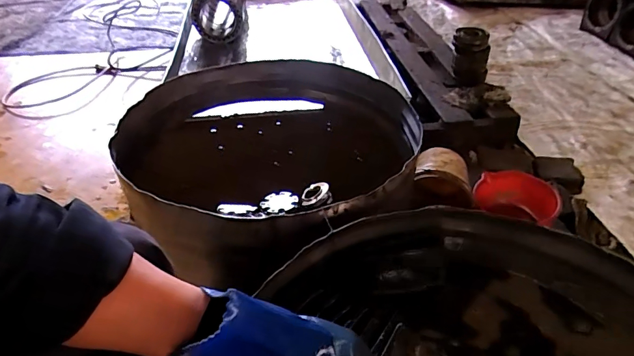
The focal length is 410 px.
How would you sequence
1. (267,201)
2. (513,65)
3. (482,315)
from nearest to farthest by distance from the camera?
(482,315) < (267,201) < (513,65)

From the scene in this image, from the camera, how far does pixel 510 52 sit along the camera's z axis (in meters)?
1.427

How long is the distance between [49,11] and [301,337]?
2261 mm

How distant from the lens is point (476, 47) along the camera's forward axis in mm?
1061

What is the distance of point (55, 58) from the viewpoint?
1.583 metres

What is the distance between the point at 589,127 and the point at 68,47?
1867 mm

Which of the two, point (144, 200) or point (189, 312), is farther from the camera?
point (144, 200)

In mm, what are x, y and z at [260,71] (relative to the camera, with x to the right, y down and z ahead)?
(-114, -215, 836)

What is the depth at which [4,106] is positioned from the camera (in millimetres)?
1293

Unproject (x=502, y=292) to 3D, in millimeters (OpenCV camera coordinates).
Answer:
(242, 149, 542)

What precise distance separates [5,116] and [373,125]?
3.949ft

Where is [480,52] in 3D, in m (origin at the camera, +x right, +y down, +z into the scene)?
(0.424, -0.326, 1.078)

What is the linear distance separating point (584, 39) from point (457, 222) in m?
1.358

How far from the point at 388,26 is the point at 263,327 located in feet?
4.369

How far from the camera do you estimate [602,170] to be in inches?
41.69

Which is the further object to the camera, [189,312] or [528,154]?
[528,154]

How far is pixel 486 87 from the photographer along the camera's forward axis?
1.088 m

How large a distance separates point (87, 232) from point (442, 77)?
1094mm

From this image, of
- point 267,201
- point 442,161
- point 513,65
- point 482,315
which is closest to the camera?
point 482,315

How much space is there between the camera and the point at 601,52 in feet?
4.755

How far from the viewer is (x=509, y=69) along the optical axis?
137.7cm

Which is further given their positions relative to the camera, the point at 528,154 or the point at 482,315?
the point at 528,154

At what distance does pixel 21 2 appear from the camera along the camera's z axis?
6.601 ft
